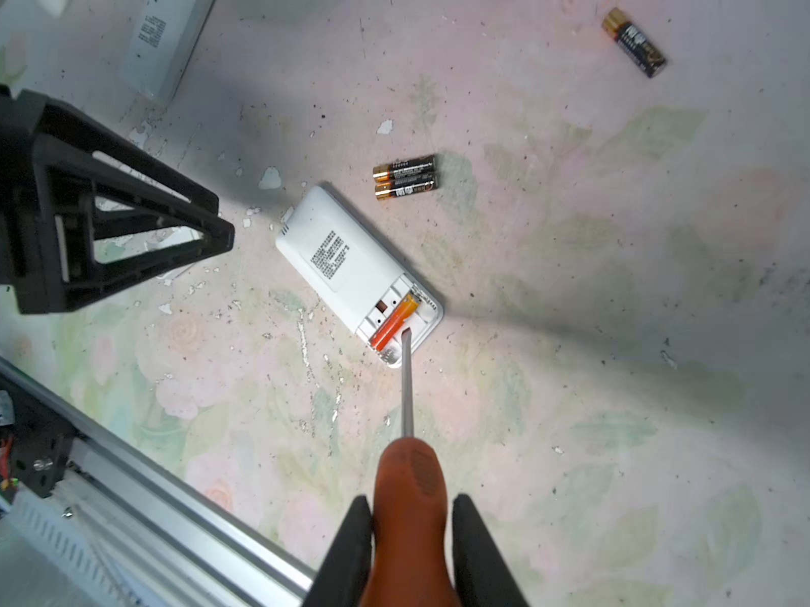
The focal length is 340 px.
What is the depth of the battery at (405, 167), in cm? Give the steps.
Actual size ≈ 4.4 cm
Opposite edges: (373, 175), (435, 161)
Apparent size = √((435 - 373)² + (175 - 161)²) = 64 px
Depth = focal length × actual size / apparent size = 340 × 4.4 / 64 = 23.4 cm
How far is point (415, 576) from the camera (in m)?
0.070
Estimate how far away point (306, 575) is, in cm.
25.6
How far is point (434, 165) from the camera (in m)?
0.231
